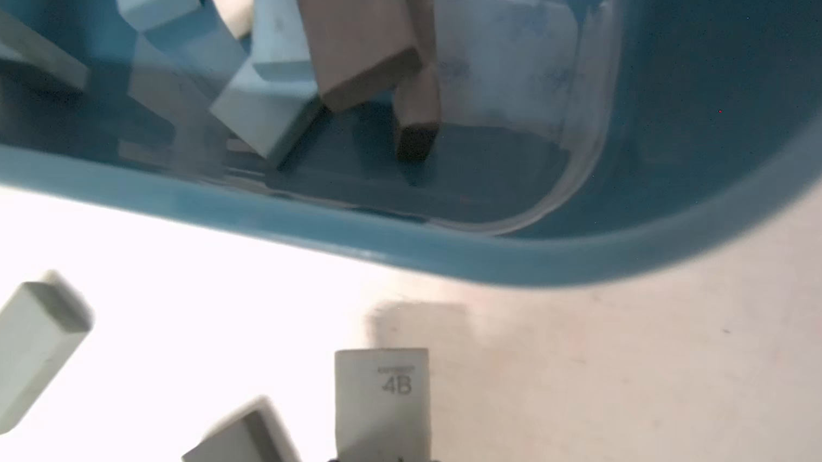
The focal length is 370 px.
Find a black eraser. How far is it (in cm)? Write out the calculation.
Position in the image: (361, 39)
Edge pixels: (305, 33), (408, 9)
Span in the image = √((408 − 305)² + (33 − 9)²) = 106 px
Actual span ≈ 2.5 cm
Distance from the camera = focal length × actual span / span in the image = 370 × 2.5 / 106 = 8.7 cm
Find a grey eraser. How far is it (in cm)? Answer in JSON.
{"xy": [28, 341], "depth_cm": 12.2}
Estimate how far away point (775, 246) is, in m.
0.104
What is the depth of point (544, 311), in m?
0.110
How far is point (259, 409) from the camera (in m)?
0.119
